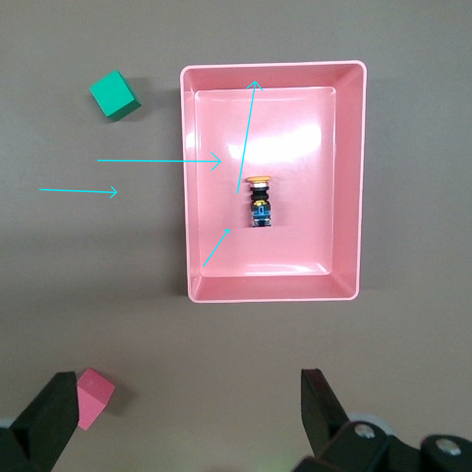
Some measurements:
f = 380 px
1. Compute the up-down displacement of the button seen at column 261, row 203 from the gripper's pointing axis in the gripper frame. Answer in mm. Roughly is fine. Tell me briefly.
Moving 63 millimeters up aligns it.
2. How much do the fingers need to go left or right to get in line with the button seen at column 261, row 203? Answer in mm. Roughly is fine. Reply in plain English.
85 millimeters right to line up with the button seen at column 261, row 203.
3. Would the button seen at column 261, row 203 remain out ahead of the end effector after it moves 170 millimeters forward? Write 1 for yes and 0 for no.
1
